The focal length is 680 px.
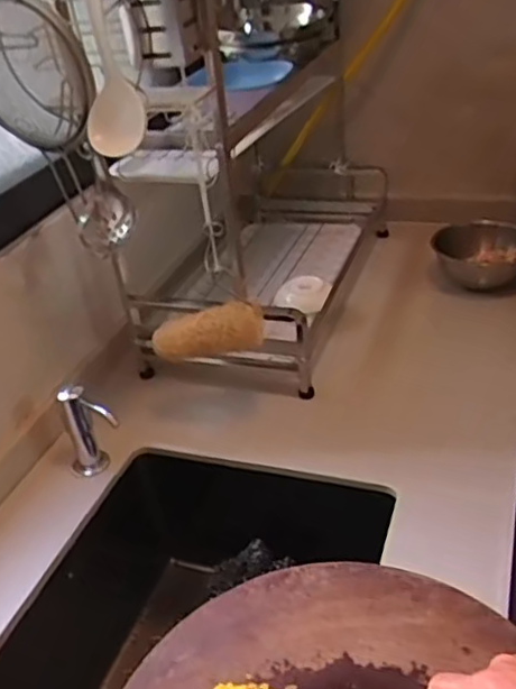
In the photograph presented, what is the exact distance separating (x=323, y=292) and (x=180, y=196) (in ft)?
0.945

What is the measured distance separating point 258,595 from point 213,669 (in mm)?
83

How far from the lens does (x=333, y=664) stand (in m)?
0.550

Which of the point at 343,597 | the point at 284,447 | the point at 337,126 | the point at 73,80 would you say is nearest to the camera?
the point at 343,597

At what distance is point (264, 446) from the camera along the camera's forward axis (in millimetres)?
841

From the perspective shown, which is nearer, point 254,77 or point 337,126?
point 254,77

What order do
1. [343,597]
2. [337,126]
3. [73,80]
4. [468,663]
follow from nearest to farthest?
[468,663] < [343,597] < [73,80] < [337,126]

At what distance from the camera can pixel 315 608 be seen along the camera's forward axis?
1.971 ft

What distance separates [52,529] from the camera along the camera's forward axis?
2.907 feet

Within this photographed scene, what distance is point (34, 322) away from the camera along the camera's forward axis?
1.022 meters

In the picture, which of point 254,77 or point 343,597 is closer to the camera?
point 343,597

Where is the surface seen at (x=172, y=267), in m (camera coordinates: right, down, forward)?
(-0.126, -0.112, 1.006)

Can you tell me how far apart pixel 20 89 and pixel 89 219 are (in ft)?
0.486

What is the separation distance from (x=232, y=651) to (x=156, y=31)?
57.9 cm

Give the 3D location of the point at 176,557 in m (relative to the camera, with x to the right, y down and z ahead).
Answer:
(-0.120, 0.315, 0.986)

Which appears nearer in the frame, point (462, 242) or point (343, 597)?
point (343, 597)

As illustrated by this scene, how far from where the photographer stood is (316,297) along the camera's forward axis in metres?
1.061

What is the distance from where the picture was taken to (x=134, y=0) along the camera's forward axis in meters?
0.677

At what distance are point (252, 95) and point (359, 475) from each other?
52.8 cm

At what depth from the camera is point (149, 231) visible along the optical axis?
94.8 cm

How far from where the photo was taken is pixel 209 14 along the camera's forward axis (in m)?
0.724

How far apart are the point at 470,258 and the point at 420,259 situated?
115mm

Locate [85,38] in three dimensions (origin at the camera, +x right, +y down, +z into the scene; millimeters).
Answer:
(-178, -314, 723)
